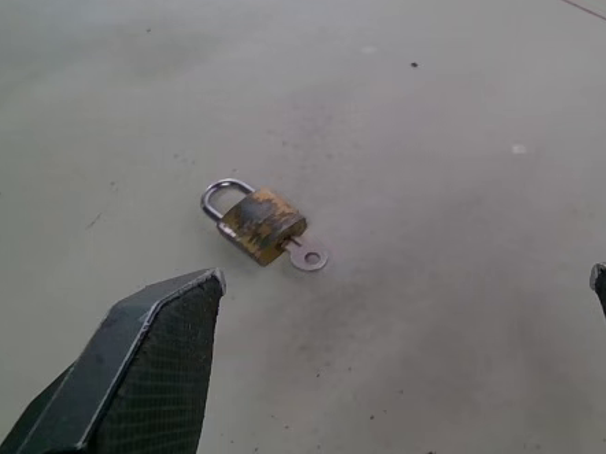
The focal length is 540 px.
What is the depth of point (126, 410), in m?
0.062
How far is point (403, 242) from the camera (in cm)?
19.2
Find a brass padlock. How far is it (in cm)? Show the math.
Pixel: (262, 225)
Edge pixels: (245, 253), (285, 201)
Span in pixels = √((285 - 245)² + (253 - 201)²) = 66 px
Physical span ≈ 2.5 cm
Distance = focal length × physical span / span in pixels = 540 × 2.5 / 66 = 20.5 cm
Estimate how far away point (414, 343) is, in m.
0.166
